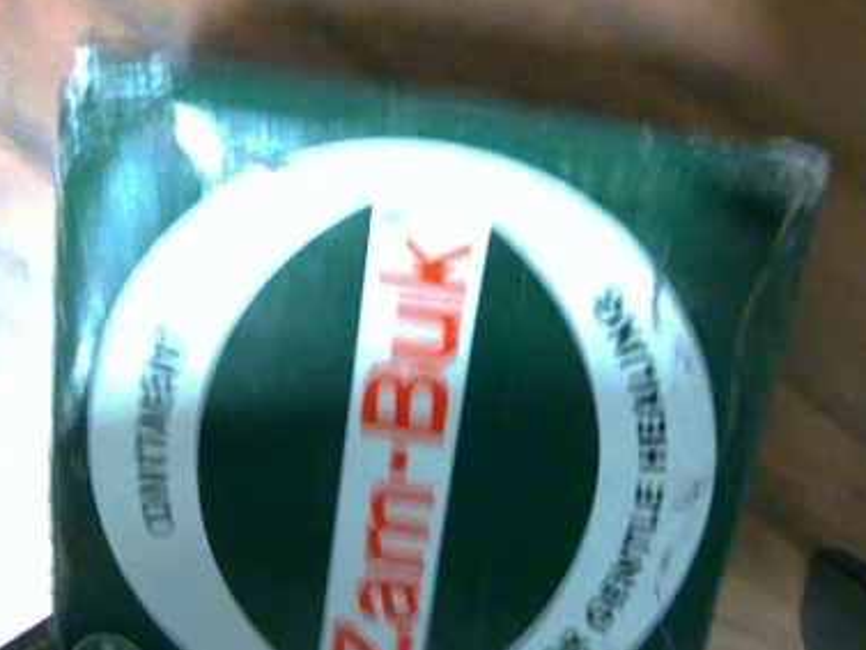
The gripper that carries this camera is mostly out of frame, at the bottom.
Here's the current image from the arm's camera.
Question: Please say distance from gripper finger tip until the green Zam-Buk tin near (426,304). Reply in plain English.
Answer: The green Zam-Buk tin is 2.0 in away.

